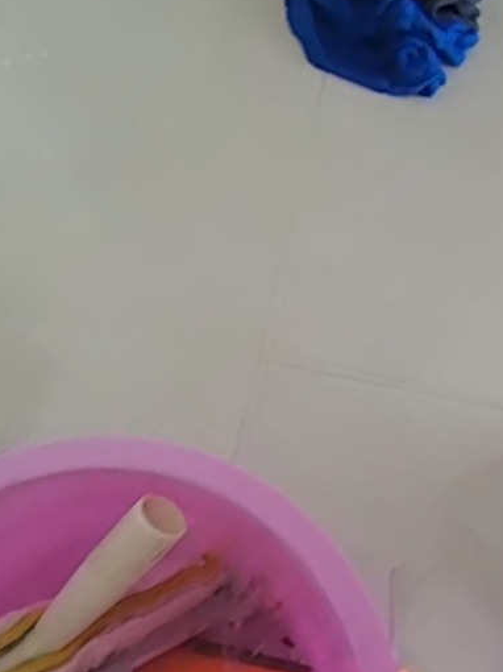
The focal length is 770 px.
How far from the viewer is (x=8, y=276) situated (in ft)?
3.25

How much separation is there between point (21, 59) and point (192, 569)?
0.72m

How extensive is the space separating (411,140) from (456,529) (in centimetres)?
40.1

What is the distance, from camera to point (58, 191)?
103.0cm

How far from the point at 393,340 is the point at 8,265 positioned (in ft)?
1.69

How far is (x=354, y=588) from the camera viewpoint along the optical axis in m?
0.38

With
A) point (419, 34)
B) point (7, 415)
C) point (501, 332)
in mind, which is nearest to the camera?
point (501, 332)

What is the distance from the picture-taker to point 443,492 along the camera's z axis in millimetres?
728

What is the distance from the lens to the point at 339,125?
33.78 inches

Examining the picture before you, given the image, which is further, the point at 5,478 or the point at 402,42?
the point at 402,42

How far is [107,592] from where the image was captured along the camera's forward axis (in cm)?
42.5

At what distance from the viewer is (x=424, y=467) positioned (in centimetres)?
73.6

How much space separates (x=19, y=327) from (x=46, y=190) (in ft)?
0.60

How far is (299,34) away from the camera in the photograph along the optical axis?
0.86 m

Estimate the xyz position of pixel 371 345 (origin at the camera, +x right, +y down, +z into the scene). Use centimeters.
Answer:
(11.7, 1.0, 74.1)

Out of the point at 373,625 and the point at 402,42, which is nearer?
the point at 373,625

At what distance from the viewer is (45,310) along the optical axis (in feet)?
3.28

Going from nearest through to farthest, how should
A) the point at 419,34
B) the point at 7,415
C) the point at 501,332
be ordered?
the point at 501,332 < the point at 419,34 < the point at 7,415

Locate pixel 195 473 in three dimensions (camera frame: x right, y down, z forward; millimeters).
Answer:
(-29, 72, 402)

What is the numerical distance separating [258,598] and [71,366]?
474mm

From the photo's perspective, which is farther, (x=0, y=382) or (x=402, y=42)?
(x=0, y=382)

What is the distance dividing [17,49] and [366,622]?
2.917 feet

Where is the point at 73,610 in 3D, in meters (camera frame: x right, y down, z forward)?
(-0.100, 0.156, 0.438)
